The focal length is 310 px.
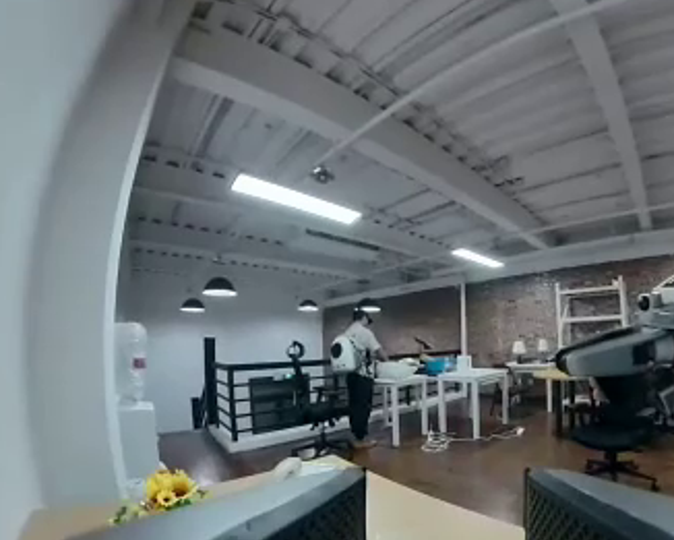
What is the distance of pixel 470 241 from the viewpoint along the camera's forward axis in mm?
4940

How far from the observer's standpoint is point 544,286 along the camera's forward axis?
4435 mm

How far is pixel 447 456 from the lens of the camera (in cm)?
270.3

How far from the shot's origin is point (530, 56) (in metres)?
1.658

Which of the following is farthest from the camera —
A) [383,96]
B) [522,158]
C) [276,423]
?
[276,423]

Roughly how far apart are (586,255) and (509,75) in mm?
3621

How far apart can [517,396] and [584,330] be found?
5.255 feet

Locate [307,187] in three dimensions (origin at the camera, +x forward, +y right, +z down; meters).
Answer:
(3.762, -0.361, -0.953)

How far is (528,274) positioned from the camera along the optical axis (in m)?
4.694

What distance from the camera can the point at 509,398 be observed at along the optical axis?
431.7 centimetres

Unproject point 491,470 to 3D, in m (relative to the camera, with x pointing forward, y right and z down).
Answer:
(2.178, 1.287, 1.797)

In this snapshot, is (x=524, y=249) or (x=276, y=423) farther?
(x=524, y=249)

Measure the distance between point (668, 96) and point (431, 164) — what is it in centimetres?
207.9

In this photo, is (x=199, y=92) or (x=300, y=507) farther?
(x=199, y=92)

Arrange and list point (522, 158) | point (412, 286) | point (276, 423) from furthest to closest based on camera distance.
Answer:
point (412, 286) > point (276, 423) > point (522, 158)

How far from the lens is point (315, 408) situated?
2.932 metres

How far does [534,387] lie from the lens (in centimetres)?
427.1

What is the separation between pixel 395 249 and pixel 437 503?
454.3 cm

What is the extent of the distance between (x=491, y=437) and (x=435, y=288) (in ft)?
10.301

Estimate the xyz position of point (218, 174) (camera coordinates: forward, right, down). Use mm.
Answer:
(3592, -1333, -1053)

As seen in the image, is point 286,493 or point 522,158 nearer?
point 286,493

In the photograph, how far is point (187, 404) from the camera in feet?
17.597

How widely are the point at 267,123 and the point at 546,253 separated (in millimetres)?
4497
